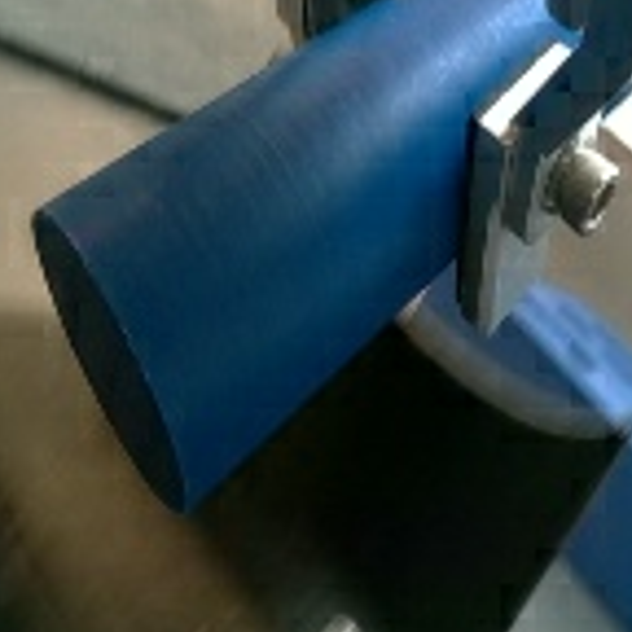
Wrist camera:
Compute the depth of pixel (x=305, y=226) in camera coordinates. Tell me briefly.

I'd estimate 10.0 centimeters.

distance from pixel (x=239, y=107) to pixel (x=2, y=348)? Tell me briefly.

8.4 centimeters or so.

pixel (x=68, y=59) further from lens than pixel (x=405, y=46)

yes

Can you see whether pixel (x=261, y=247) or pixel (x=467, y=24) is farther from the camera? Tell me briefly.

Pixel (x=467, y=24) is the farther one.

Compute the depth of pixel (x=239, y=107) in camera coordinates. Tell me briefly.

10.8 centimeters or so.

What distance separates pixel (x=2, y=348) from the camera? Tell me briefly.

I'd say 16.0 centimeters.

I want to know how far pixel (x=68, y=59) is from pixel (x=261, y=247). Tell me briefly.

My estimate is 26.2 centimeters.

